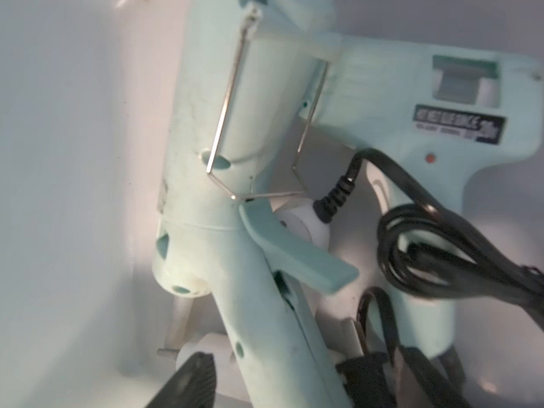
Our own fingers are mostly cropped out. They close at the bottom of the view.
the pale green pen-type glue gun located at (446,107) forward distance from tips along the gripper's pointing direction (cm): 4
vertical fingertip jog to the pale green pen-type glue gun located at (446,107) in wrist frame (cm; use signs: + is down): -7
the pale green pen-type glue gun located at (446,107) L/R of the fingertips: right
